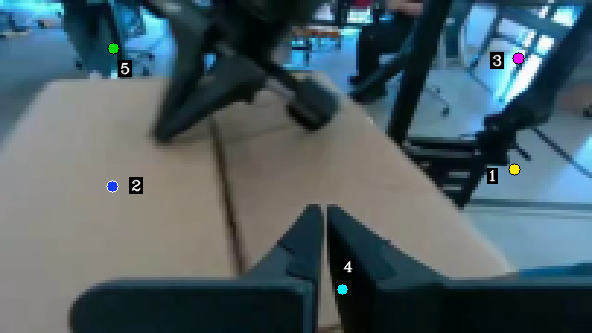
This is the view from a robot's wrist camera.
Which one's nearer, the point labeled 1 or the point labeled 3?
the point labeled 1

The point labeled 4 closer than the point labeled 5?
yes

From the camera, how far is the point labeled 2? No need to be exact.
about 0.2 meters

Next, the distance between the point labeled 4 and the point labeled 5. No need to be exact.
about 2.5 meters

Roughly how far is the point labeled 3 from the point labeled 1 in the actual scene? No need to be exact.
about 1.7 meters

